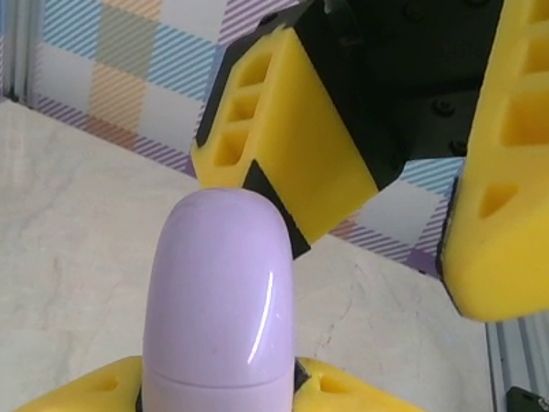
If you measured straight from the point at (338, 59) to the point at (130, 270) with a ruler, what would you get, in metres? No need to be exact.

approx. 0.45 m

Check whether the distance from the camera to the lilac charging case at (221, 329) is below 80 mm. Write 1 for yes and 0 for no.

1

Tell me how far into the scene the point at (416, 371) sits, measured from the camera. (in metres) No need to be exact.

approx. 0.57 m

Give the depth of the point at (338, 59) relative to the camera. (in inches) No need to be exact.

approx. 6 in

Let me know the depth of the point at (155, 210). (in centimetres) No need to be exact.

approx. 65 cm

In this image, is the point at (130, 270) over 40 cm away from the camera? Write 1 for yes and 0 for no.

1

